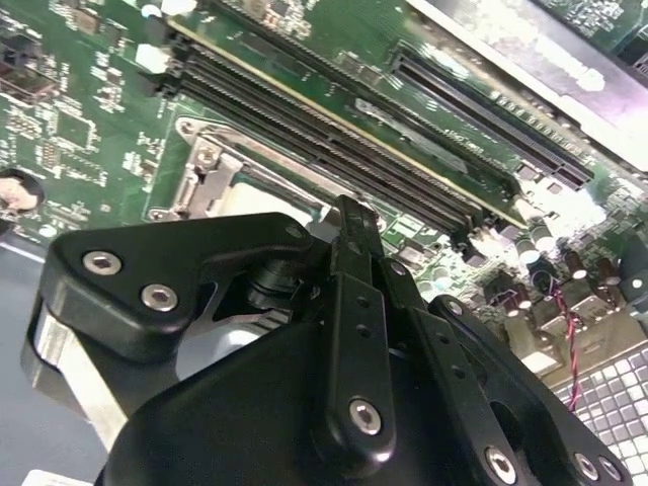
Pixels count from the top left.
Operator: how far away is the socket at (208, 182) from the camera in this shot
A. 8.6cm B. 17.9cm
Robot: B.
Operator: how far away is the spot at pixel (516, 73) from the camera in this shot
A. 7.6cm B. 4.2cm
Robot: A.
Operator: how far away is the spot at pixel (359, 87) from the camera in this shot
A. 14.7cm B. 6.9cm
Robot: A.
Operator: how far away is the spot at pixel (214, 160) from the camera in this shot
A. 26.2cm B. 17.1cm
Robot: B.
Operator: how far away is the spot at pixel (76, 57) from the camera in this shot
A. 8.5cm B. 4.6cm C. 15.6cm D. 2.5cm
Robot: C.
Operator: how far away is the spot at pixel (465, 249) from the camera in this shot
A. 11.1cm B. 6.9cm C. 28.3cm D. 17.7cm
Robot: D.
